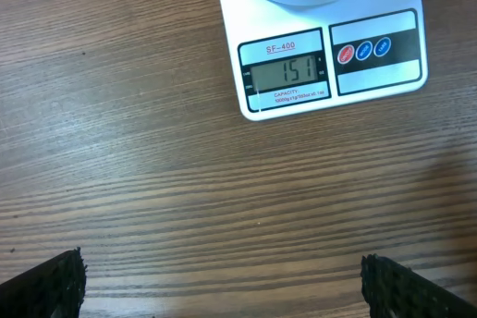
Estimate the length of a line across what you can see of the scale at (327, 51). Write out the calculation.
Physical size ≈ 15.2 cm
Edges: (231, 59), (424, 42)
Size in the image = √((424 − 231)² + (59 − 42)²) = 194 px
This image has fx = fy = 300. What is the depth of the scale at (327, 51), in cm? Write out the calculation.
Distance = focal length × physical size ÷ size in the image = 300 × 15.2 ÷ 194 = 23.5 cm
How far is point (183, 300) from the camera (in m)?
0.271
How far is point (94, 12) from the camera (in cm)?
26.6
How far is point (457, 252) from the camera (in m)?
0.257
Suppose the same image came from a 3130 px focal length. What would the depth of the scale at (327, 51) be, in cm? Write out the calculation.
Distance = focal length × physical size ÷ size in the image = 3130 × 15.2 ÷ 194 = 245.2 cm
